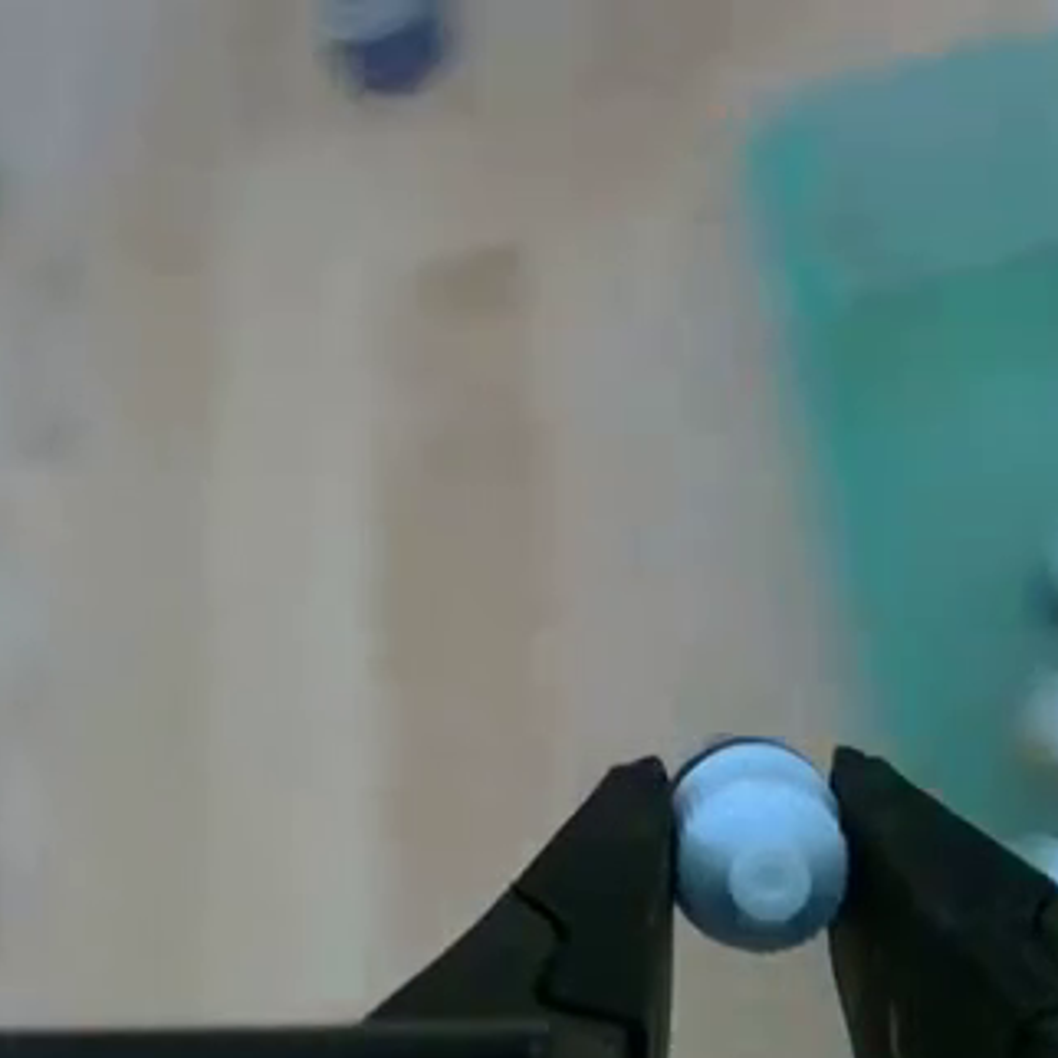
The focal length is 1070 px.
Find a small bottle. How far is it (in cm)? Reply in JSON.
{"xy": [750, 846], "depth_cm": 8.6}
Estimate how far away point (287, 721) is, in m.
0.270
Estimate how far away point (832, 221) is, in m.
0.274
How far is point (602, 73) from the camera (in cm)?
29.9
